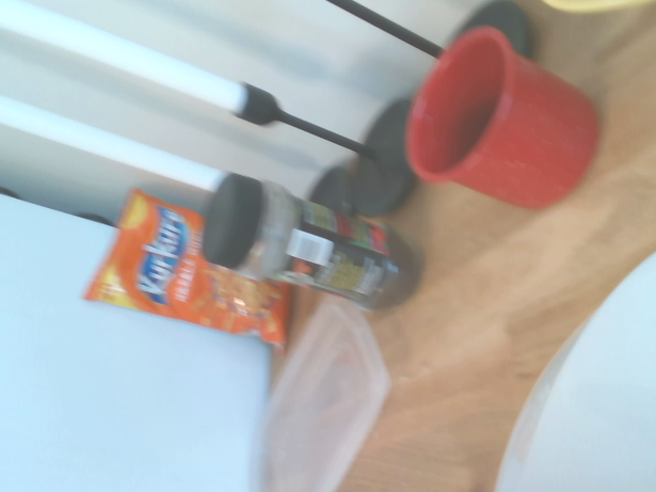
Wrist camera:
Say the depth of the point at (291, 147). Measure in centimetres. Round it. 67 centimetres
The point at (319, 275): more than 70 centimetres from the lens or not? no
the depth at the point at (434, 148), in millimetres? 410 millimetres
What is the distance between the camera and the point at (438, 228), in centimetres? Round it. 49 centimetres
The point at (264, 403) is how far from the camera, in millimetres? 692 millimetres
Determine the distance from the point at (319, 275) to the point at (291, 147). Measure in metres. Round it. 0.24 metres
